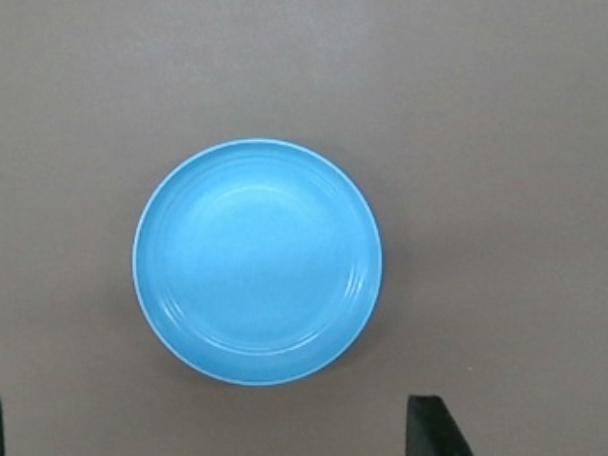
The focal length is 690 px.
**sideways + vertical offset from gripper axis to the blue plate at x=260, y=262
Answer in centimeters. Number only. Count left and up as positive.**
-1.9, -6.2

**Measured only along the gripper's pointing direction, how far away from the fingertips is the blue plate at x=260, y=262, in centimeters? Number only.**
39.1

